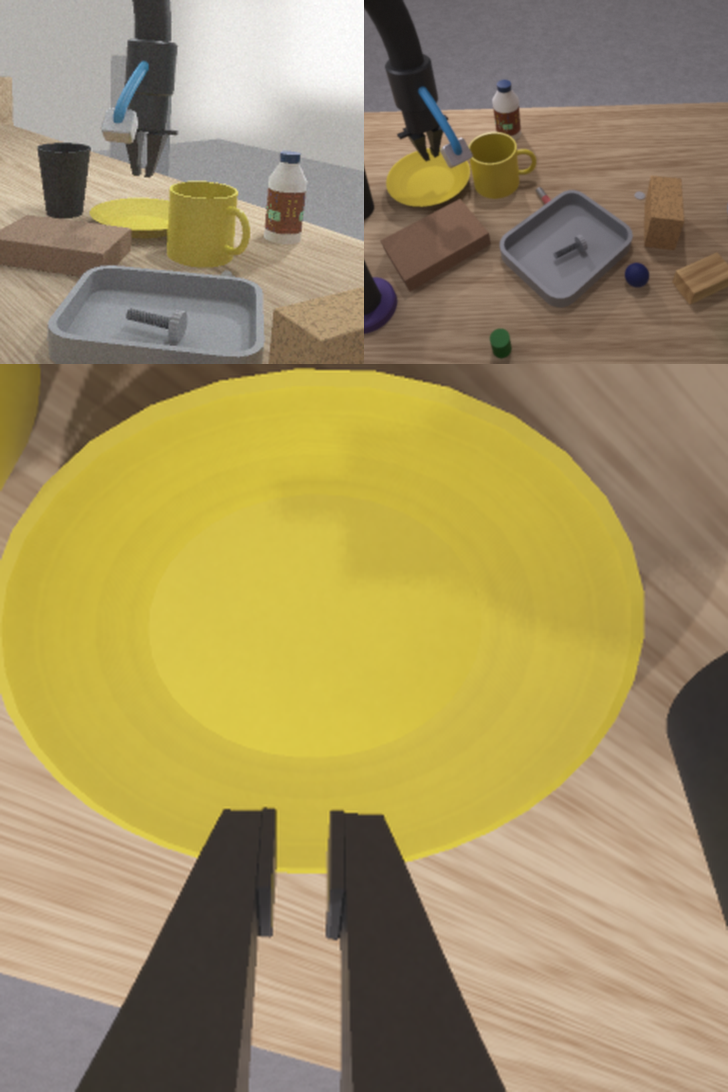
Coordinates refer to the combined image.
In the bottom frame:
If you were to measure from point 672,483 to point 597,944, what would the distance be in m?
0.233

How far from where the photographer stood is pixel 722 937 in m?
0.355

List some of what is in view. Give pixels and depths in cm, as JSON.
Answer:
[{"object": "plate", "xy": [316, 613], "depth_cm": 20.3}]

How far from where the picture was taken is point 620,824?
0.288m

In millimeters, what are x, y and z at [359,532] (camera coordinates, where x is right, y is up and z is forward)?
(-2, 49, 186)

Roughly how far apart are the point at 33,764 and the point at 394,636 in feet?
0.426

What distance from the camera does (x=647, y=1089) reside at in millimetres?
496

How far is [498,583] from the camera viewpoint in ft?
0.646

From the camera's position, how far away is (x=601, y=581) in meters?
0.181

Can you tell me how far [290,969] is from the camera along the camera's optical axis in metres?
0.355

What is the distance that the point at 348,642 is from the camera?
0.211 metres

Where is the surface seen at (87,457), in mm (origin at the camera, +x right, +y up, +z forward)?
(-55, 54, 146)

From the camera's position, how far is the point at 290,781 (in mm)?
246
